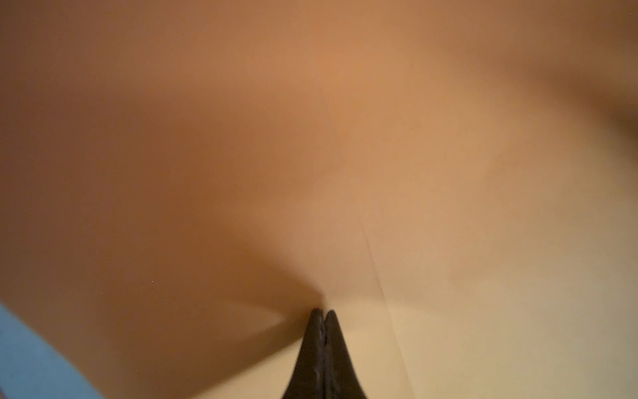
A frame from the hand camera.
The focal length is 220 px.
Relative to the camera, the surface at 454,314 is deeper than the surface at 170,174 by 5.5 centimetres.
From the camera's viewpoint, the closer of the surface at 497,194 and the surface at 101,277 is the surface at 101,277.
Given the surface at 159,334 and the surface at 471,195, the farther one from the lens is the surface at 471,195.
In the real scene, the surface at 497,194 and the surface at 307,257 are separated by 9.5 centimetres, point to point.
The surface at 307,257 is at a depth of 8.8 centimetres.
